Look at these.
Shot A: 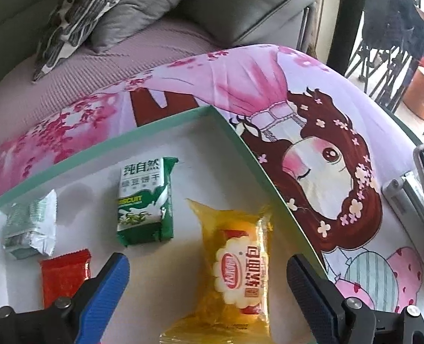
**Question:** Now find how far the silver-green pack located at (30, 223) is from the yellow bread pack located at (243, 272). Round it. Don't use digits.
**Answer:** Nineteen centimetres.

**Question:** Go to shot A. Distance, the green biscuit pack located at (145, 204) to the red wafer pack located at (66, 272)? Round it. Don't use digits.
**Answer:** Nine centimetres.

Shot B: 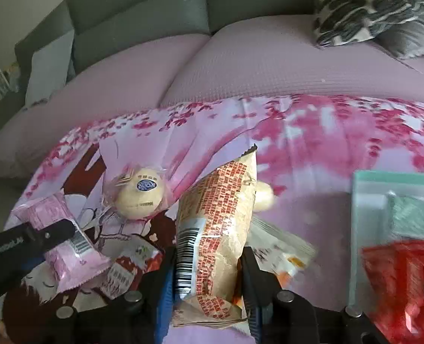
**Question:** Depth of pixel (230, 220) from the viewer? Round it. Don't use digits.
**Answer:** Eleven centimetres.

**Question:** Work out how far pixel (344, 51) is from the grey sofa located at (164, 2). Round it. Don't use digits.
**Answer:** Seventy-seven centimetres.

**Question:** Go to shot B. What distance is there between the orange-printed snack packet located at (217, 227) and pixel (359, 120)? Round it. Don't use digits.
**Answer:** Twenty-five centimetres.

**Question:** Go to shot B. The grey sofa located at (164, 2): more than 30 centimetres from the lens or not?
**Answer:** Yes.

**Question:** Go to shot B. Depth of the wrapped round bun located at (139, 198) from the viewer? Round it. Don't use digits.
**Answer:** Twenty-one centimetres.

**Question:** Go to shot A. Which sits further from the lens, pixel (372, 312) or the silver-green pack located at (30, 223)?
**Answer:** The silver-green pack located at (30, 223).

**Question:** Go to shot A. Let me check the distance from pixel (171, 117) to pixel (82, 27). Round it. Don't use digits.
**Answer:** Thirty-six centimetres.

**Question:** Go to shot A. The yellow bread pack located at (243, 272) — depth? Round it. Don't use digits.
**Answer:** Twelve centimetres.

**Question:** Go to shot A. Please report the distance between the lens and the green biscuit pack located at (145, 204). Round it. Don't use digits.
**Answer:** Seventeen centimetres.

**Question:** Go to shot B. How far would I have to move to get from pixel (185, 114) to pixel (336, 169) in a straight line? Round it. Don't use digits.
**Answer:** Twenty-four centimetres.

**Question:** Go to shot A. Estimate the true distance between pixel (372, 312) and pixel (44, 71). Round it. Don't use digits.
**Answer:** Sixty centimetres.

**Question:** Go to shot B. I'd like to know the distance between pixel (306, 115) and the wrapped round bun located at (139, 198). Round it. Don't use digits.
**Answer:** Twenty-three centimetres.

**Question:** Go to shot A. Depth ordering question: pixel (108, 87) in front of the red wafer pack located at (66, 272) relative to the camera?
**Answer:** No.

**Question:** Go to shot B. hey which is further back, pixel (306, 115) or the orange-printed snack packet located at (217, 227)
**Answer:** Pixel (306, 115).

